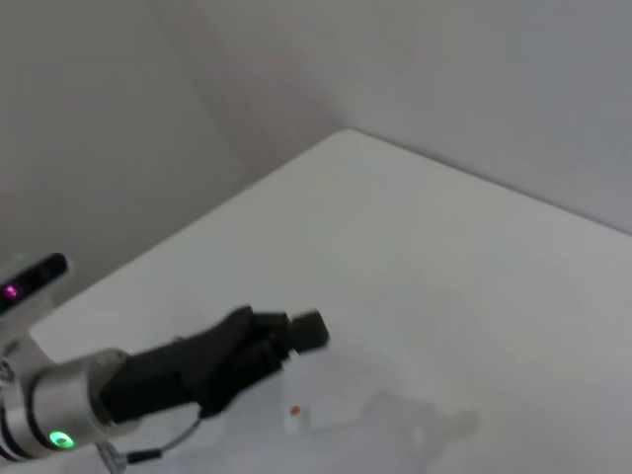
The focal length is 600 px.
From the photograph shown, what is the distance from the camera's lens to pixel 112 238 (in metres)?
0.988

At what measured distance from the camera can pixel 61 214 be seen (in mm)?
925

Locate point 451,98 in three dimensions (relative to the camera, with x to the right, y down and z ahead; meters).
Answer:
(0.121, -0.131, 0.563)

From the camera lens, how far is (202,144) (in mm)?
1056

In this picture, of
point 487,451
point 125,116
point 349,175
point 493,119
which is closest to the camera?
point 487,451

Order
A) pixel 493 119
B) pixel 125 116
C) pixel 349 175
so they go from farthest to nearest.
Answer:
pixel 125 116
pixel 349 175
pixel 493 119

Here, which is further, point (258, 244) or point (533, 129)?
point (258, 244)

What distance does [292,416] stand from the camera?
18.89 inches

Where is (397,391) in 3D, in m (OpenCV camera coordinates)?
(0.058, 0.118, 0.463)

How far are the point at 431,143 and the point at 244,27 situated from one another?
0.331 m

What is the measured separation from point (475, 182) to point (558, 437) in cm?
29.4

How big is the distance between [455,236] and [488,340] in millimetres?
129

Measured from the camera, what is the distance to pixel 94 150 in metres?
0.935

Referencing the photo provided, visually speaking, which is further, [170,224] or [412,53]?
[170,224]

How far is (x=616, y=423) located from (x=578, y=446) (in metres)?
0.030

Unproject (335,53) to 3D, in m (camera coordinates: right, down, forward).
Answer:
(0.014, -0.206, 0.670)

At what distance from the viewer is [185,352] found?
0.354 meters

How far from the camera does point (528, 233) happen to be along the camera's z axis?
1.780 feet

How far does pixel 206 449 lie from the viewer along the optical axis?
0.483m

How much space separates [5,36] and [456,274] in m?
0.703

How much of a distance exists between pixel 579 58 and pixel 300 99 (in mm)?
454

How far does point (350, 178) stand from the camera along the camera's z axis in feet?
2.339

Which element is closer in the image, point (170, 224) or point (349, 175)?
point (349, 175)
